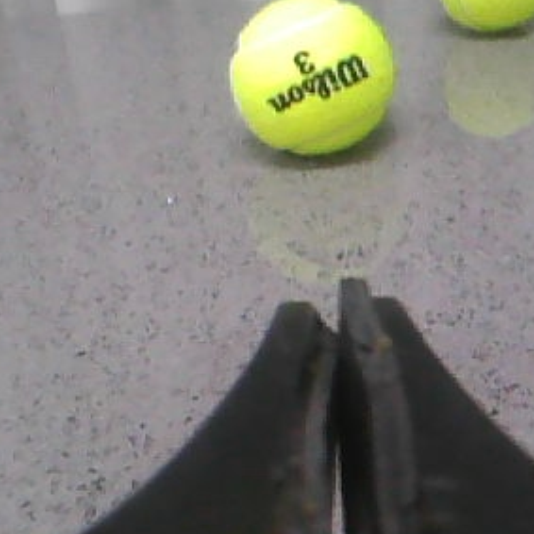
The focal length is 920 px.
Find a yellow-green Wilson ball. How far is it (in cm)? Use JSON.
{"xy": [310, 74], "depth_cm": 36.1}
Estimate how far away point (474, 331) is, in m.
0.270
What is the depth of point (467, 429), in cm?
8.3
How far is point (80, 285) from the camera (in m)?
0.315
